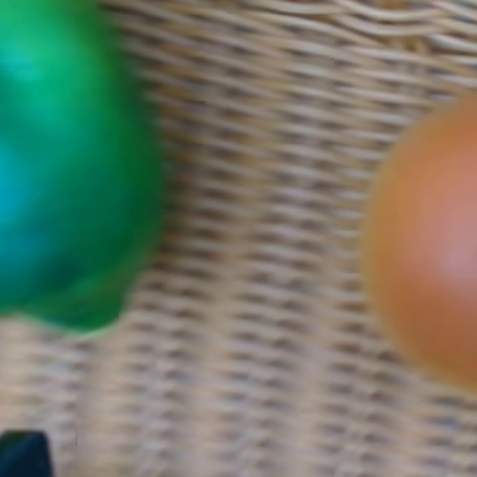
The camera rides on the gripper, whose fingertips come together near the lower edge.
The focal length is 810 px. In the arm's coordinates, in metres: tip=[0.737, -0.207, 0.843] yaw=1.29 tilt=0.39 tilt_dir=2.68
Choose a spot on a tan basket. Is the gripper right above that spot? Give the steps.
Tan basket: pixel (248, 400)
Where the gripper would land: (326, 374)
Offset right in the picture ≈ -0.020 m
Offset up in the picture ≈ -0.007 m
Picture right, in the arm's axes = (cos(yaw), sin(yaw)) = (cos(1.29), sin(1.29)) = (0.277, 0.961)
Picture up, in the arm's axes = (-sin(yaw), cos(yaw)) = (-0.961, 0.277)
Move = offset right × picture right + offset up × picture up = -0.020 × (0.277, 0.961) + (-0.007) × (-0.961, 0.277) = (0.001, -0.021) m
Target = tip + move = (0.737, -0.207) + (0.001, -0.021) = (0.738, -0.228) m
Distance to move = √(0.001² + (-0.021)²) = 0.021 m
Lined up (within 0.02 m)? 0.021 ≥ 0.02, so no
